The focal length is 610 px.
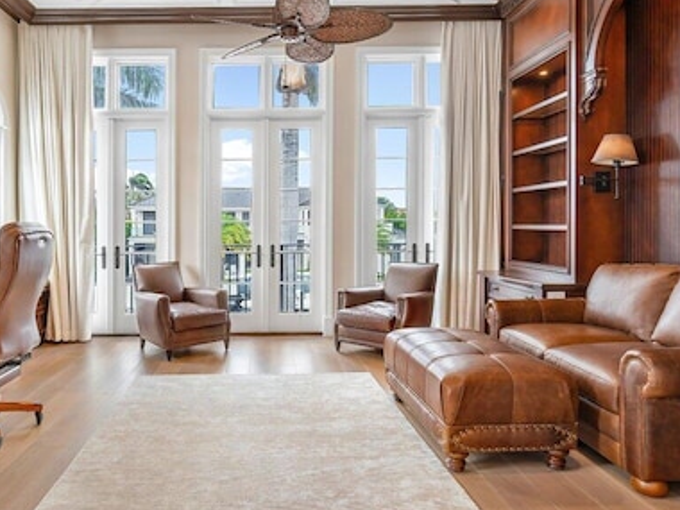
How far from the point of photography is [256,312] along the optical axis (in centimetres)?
656

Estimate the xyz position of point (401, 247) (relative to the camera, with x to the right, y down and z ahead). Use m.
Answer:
(0.64, -0.08, 6.64)

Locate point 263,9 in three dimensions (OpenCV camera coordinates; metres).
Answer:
(-0.79, -2.53, 6.13)

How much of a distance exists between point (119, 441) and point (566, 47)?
4.40 meters

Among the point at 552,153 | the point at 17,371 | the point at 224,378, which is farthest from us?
the point at 552,153

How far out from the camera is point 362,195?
6508mm

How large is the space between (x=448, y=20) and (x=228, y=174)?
2780 millimetres

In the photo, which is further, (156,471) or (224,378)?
(224,378)

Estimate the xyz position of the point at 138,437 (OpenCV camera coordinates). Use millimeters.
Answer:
(-1153, 1041, 3372)

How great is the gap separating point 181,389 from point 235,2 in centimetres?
387

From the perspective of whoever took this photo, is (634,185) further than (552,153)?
No

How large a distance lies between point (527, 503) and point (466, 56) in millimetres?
4728

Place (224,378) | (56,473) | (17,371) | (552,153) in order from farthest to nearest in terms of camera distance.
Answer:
(552,153), (224,378), (17,371), (56,473)

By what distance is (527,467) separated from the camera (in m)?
3.20

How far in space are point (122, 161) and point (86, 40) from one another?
4.25 feet

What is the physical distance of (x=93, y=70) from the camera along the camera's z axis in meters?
6.27

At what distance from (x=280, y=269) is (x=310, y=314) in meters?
0.59

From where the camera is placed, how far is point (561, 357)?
357 cm

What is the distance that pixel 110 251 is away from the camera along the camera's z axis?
6.34m

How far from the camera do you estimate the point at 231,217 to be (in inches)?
256

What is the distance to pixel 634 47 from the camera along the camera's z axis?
15.8ft

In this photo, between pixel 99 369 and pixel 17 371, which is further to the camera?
pixel 99 369

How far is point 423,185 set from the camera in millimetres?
6655
